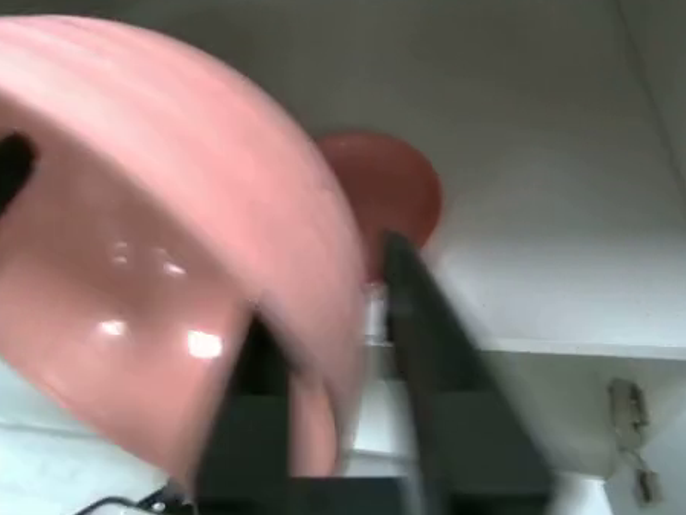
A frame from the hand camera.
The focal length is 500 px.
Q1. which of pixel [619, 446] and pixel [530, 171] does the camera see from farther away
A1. Pixel [619, 446].

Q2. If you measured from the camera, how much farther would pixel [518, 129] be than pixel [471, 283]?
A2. 2.4 inches.

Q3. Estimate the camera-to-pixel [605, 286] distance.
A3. 12.2 inches.

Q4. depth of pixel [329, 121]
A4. 17.4 inches.

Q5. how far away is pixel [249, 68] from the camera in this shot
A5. 20.1 inches.

